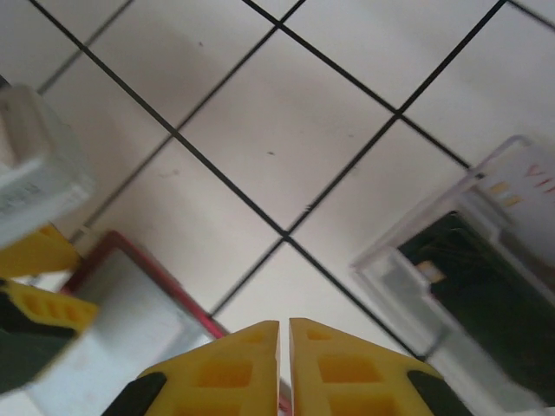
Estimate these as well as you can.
### Is the holder near x=131, y=325 on the gripper's line, within 47 mm?
[a] No
[b] Yes
a

### What is the forward (approach-axis) distance from the jaw tips to the holder near x=131, y=325?
[a] 78 mm
[b] 36 mm
[c] 167 mm
[d] 360 mm
a

### For this image, determine the depth of the dark card near x=477, y=290.
[a] 148 mm
[b] 72 mm
a

